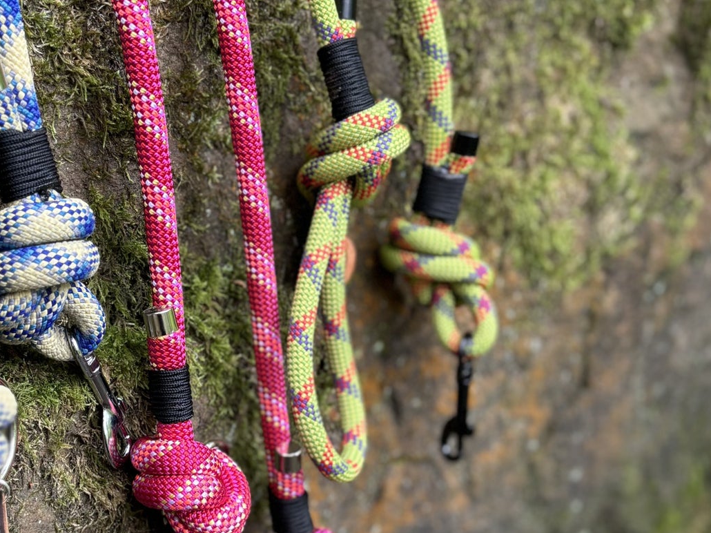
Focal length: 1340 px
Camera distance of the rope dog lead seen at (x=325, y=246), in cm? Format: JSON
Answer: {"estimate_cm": 50.4}
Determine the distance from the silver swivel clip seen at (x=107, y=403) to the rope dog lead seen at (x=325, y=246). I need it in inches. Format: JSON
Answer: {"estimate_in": 4.0}
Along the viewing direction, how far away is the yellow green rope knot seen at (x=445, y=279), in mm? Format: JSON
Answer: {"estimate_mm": 534}
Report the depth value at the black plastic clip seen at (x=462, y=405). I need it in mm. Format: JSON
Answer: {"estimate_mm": 556}
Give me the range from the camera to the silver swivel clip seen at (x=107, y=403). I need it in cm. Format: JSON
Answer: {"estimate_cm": 48.6}
